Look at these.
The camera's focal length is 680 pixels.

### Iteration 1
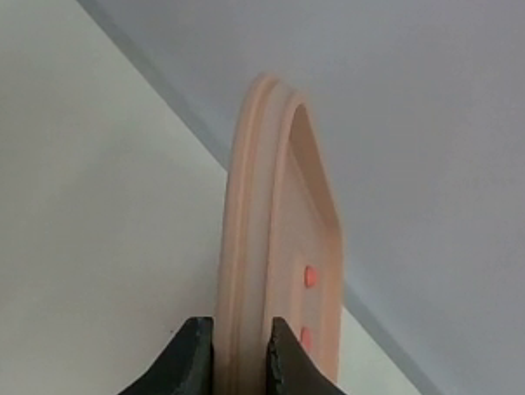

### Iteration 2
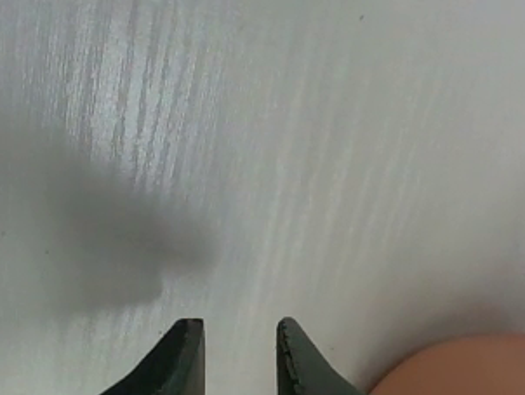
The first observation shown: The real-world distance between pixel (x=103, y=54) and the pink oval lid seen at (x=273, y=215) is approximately 20 centimeters.
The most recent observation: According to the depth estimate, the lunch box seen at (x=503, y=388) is 18 centimeters from the camera.
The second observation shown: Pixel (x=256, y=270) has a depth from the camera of 17 centimeters.
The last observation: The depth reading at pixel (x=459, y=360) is 20 centimeters.
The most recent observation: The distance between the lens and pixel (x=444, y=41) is 17 centimeters.
